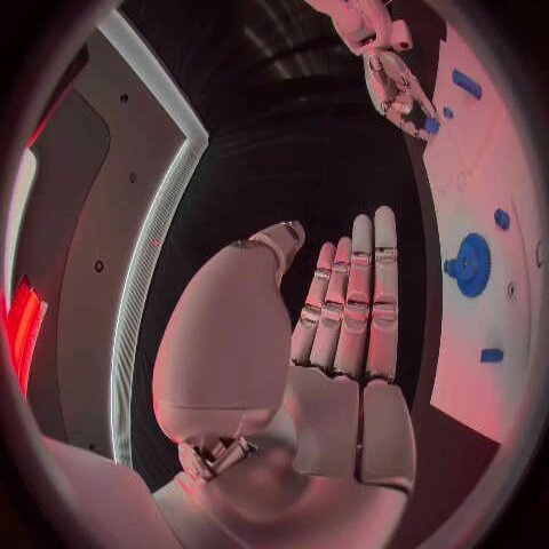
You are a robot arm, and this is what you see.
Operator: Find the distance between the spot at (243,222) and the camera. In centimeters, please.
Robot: 81.1 centimeters or so.
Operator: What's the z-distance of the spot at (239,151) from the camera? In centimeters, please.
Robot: About 103.8 centimeters from the camera.
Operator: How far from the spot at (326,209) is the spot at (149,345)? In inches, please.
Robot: approx 52.4 inches
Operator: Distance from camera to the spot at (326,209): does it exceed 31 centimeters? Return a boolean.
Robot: true
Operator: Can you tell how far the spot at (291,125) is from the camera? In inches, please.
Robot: The depth is 35.8 inches.
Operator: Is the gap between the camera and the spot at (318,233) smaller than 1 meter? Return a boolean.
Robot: true
